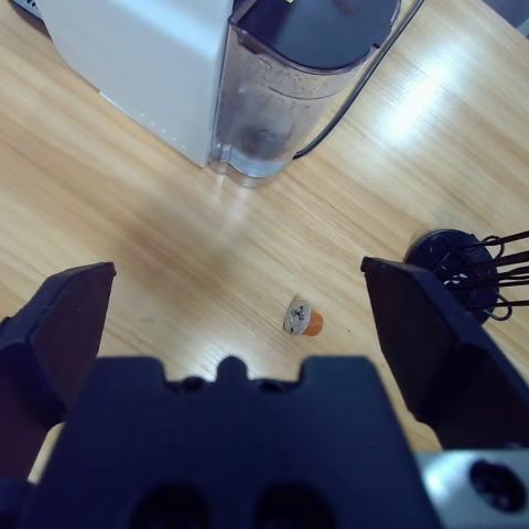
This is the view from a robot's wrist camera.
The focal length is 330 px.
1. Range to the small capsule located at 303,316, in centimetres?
about 32.2 centimetres
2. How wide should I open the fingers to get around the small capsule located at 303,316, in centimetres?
about 3.8 centimetres
